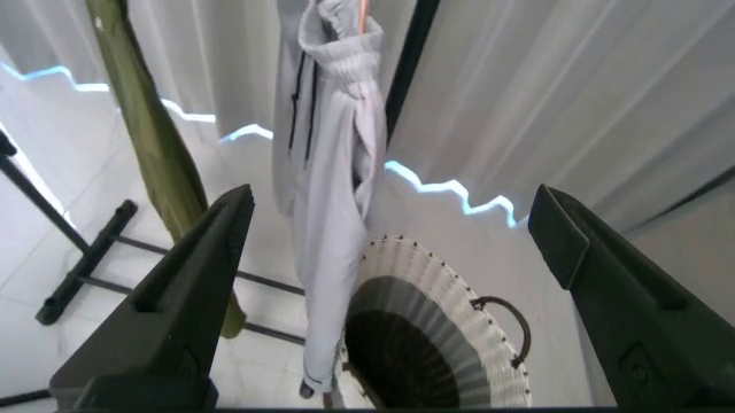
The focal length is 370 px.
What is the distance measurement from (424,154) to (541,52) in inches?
20.10

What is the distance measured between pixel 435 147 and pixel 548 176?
41.2 cm

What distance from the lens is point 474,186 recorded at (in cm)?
145.3

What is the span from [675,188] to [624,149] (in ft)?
0.987

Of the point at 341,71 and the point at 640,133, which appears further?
the point at 640,133

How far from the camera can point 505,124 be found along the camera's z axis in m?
1.201

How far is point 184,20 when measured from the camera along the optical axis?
3.701ft

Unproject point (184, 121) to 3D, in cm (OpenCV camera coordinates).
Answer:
(-71.9, -34.2, 145.2)

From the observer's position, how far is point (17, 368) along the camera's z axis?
0.914 metres

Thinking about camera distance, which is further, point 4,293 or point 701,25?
point 4,293

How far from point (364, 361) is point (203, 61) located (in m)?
1.058

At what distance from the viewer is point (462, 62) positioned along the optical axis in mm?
1053

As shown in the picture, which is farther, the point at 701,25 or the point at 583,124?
the point at 583,124

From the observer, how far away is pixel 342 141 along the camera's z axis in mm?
286

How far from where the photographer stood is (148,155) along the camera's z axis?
13.75 inches

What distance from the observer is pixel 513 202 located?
1.483 meters

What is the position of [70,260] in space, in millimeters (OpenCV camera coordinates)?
(-878, 159, 1080)

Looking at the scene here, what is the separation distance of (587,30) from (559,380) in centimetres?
104.2

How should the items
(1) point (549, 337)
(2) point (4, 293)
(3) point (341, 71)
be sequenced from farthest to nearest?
(1) point (549, 337), (2) point (4, 293), (3) point (341, 71)

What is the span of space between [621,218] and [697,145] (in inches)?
15.63

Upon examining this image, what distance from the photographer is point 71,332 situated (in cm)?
98.1

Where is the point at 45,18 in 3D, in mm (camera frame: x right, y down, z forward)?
(-1085, -638, 1228)

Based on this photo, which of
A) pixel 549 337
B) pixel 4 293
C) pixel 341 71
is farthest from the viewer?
pixel 549 337
